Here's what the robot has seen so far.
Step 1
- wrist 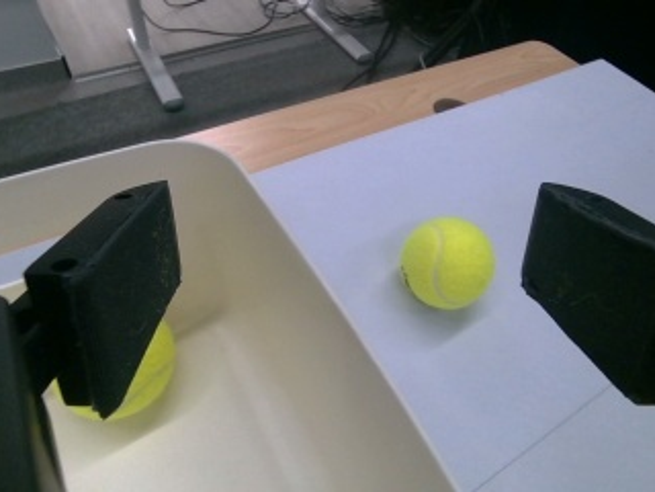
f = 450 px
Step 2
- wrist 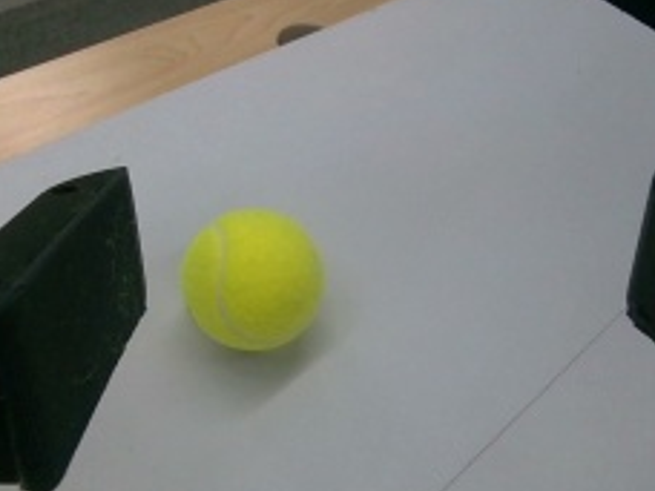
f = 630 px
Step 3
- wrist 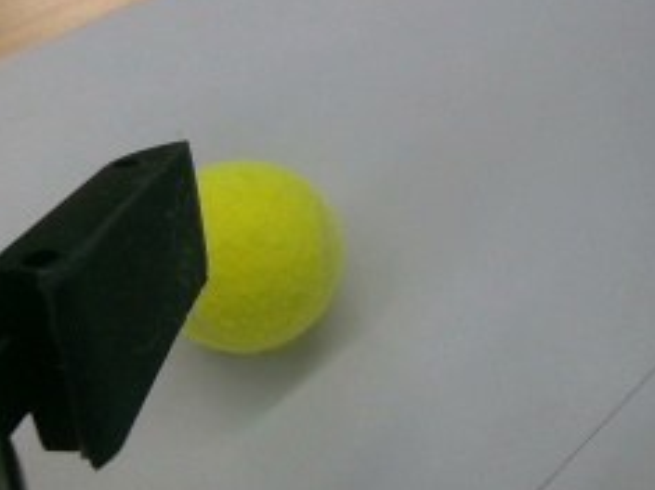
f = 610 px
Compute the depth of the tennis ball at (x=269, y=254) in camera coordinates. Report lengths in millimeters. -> 189
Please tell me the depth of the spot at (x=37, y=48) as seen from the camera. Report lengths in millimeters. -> 312
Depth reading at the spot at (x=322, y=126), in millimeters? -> 285
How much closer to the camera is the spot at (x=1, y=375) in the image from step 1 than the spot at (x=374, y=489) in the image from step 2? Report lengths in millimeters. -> 219
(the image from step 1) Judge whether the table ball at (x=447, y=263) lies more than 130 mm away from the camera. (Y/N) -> Y
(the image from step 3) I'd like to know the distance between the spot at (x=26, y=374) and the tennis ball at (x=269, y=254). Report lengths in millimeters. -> 116
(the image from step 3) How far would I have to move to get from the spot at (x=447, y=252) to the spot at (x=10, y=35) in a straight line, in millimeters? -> 265
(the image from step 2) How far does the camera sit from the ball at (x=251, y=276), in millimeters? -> 267
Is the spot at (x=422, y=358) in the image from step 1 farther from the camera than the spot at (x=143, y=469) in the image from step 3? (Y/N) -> Y
